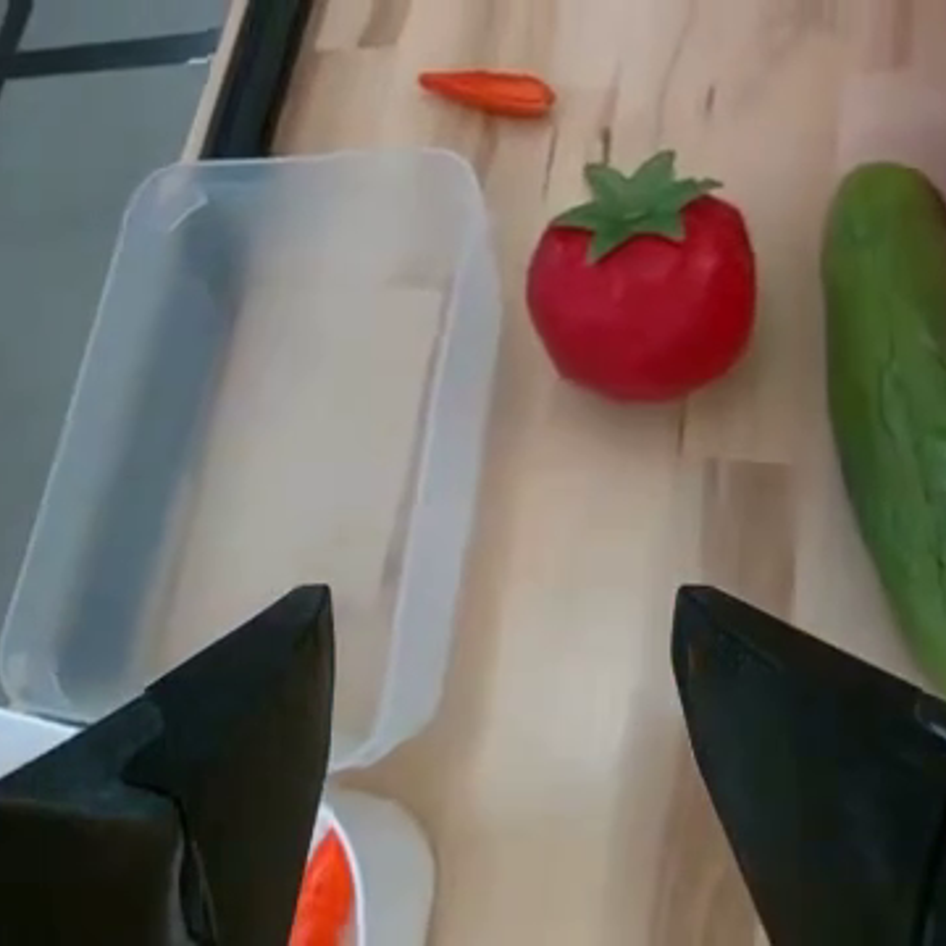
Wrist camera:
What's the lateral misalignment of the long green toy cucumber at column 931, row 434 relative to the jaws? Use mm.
119 millimeters right, approximately.
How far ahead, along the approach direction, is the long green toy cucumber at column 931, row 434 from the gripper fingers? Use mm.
Something like 113 millimeters.
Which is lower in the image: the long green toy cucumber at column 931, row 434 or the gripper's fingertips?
The gripper's fingertips are lower in the image.
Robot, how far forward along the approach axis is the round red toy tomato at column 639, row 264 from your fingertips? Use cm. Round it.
Estimated 14 centimeters.
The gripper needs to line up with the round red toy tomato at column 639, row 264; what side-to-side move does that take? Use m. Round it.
Something like 0.05 meters right.
